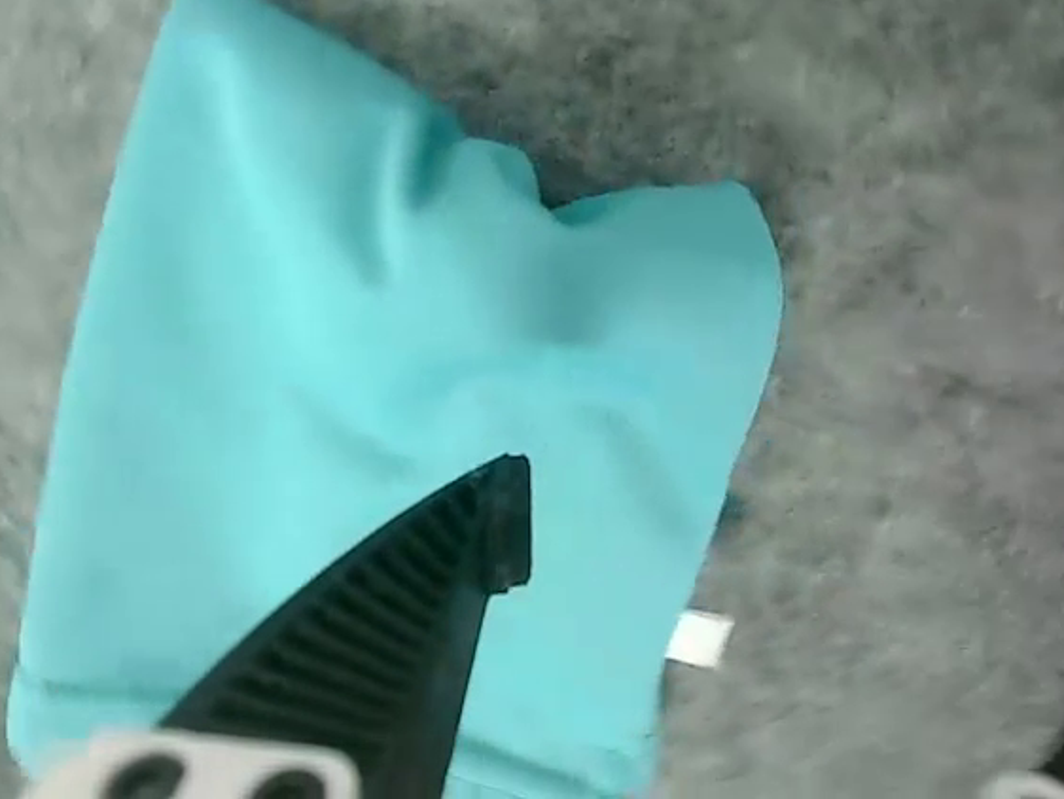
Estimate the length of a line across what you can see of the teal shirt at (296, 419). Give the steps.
Real size ≈ 14.2 cm
Edge pixels: (69, 359), (715, 530)
Apparent size = √((715 - 69)² + (530 - 359)²) = 668 px
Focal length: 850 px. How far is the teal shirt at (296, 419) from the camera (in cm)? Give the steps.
Distance = focal length · real size / apparent size = 850 · 14.2 / 668 = 18.1 cm
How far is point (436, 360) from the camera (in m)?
0.18
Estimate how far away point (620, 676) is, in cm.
20.1
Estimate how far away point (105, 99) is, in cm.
17.5
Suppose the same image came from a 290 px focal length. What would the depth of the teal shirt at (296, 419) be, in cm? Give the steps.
Distance = focal length · real size / apparent size = 290 · 14.2 / 668 = 6.2 cm
